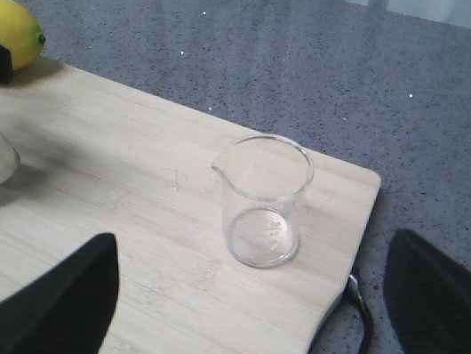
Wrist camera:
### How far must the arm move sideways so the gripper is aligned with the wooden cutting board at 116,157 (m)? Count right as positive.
-0.098

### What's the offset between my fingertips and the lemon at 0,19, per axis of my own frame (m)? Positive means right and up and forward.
(-0.193, 0.042, 0.248)

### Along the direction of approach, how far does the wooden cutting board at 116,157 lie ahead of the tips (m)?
0.185

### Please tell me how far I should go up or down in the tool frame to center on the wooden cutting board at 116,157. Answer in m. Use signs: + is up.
-0.046

